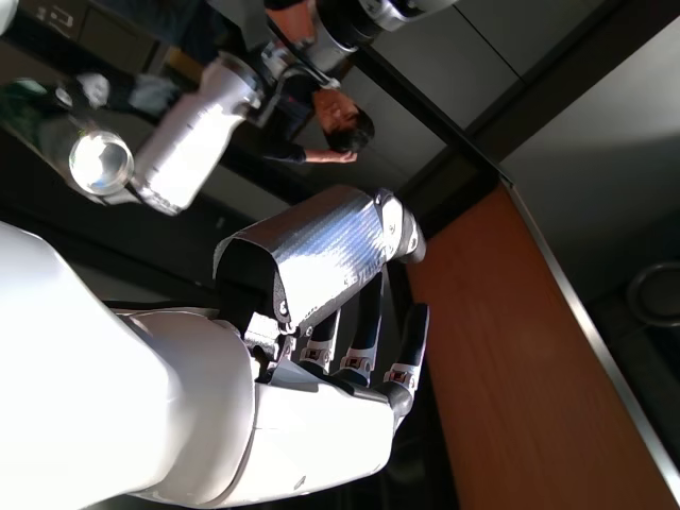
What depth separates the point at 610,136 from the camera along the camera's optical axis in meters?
2.080

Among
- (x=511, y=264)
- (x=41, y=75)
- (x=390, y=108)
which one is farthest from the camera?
(x=390, y=108)

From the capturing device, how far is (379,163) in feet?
8.263

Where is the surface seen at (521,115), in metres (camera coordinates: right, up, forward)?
(0.940, 0.752, 2.194)

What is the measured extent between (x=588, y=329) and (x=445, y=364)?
24.4cm

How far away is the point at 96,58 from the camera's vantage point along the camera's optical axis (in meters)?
0.619

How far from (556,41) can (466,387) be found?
2.172 meters

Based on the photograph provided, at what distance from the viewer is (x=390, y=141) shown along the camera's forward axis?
2426 mm

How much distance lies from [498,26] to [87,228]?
2603mm

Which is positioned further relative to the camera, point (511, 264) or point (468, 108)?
point (468, 108)

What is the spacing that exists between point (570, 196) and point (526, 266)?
1.983m

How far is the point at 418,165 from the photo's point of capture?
253.6 cm

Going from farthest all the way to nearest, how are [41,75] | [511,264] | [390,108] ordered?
1. [390,108]
2. [41,75]
3. [511,264]

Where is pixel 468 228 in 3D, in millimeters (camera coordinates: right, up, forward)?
(241, 56, 808)

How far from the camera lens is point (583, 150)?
6.975ft

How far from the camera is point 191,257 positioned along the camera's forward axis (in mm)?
2838

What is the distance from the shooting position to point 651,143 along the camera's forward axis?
2.116 metres

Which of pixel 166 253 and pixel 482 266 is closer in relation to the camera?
pixel 482 266

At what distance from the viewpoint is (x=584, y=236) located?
2548 millimetres

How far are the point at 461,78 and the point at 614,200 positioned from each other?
3.671ft

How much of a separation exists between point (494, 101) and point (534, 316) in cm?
206.4

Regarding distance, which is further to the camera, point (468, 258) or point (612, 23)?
point (612, 23)

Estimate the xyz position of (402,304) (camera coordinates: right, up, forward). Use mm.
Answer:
(119, -94, 842)
